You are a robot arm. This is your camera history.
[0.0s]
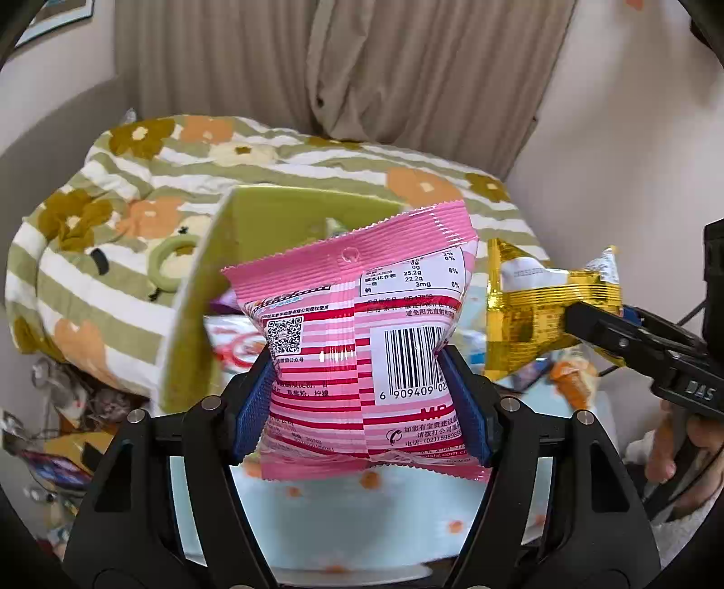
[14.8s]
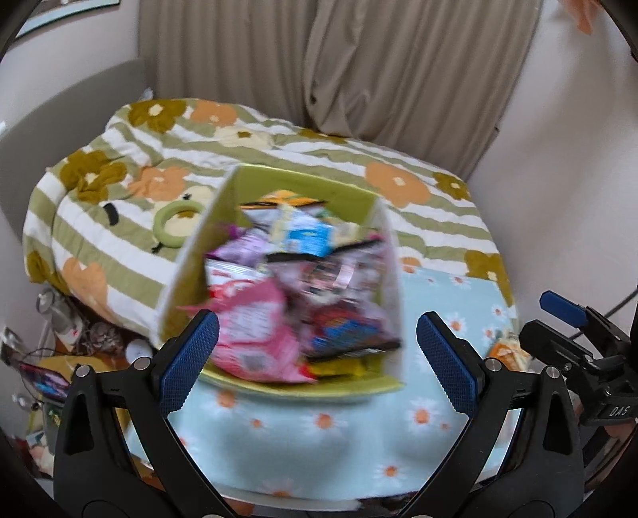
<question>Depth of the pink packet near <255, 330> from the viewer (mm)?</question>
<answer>197</answer>
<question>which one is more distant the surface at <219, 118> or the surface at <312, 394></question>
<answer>surface at <219, 118></answer>
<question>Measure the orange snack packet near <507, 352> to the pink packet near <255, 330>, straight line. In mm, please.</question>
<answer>449</answer>
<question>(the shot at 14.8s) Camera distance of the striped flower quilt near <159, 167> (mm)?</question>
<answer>810</answer>
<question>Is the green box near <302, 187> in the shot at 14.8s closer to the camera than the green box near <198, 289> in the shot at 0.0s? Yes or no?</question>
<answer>no</answer>
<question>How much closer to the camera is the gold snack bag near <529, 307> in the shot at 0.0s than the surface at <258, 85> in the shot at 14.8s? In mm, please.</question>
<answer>919</answer>
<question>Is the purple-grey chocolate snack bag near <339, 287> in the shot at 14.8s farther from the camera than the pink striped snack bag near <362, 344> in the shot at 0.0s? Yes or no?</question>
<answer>yes</answer>
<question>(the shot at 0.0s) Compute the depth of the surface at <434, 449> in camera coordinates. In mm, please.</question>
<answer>87</answer>
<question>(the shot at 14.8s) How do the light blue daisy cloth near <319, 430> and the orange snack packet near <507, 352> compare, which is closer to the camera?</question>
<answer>light blue daisy cloth</answer>
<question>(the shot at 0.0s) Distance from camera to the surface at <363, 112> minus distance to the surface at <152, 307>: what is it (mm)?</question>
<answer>543</answer>
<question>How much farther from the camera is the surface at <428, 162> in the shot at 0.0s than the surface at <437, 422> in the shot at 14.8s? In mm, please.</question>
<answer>928</answer>
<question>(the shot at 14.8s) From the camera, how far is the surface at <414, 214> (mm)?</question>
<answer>909</answer>
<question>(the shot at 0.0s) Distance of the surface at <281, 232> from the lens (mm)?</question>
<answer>386</answer>
